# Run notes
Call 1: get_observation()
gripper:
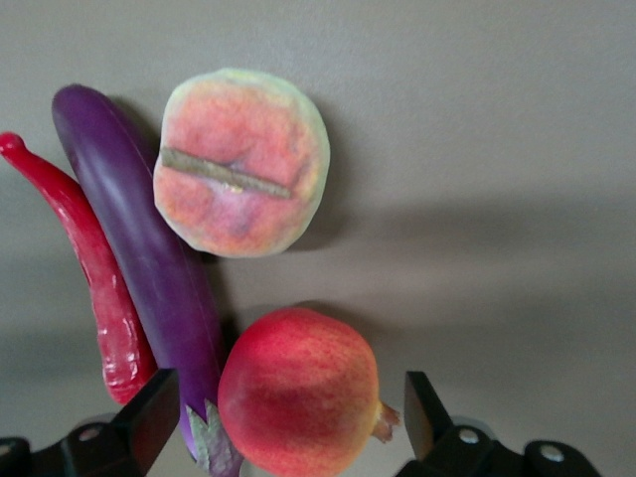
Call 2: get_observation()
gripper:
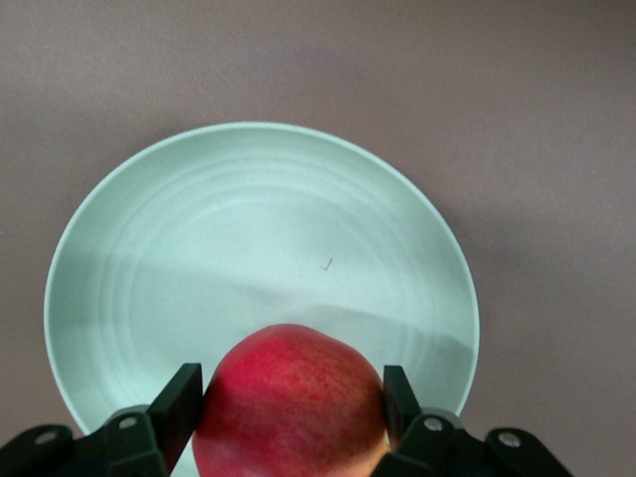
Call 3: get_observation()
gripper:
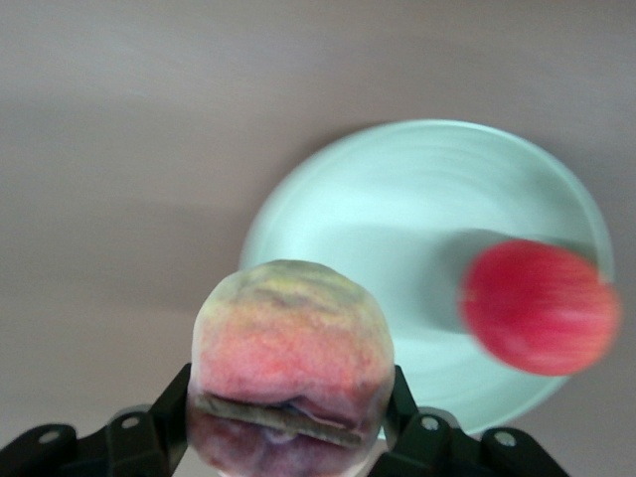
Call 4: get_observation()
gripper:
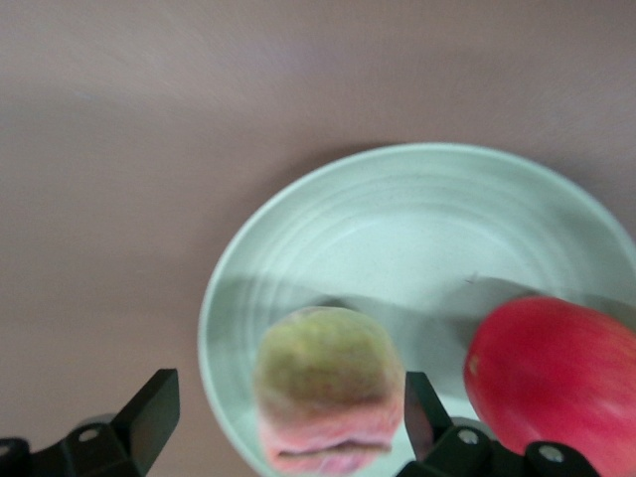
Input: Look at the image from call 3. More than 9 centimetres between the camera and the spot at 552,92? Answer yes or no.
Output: yes
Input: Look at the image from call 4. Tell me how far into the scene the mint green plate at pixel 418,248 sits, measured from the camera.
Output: 20.4 centimetres
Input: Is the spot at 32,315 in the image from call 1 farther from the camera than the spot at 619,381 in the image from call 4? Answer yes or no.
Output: yes
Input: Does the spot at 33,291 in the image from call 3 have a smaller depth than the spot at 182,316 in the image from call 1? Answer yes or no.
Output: no
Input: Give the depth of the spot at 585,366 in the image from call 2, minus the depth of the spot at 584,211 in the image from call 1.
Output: 4.1 centimetres
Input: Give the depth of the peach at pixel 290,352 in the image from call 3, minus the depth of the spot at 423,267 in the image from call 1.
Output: -9.3 centimetres
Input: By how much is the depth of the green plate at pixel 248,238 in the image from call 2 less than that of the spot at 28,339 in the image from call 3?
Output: 8.7 centimetres
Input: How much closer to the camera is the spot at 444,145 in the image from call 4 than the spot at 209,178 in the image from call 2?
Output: 3.0 centimetres
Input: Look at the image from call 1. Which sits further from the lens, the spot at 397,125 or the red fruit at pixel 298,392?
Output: the spot at 397,125
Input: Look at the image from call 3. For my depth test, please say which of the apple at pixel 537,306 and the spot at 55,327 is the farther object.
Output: the spot at 55,327
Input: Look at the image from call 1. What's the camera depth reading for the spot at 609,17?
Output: 16.8 centimetres
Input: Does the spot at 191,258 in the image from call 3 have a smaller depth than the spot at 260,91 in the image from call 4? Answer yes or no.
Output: no
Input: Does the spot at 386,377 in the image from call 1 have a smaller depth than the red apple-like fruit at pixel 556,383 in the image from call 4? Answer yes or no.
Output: no
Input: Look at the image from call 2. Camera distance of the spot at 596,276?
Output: 21.4 centimetres
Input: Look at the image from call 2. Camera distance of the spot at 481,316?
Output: 22.0 centimetres
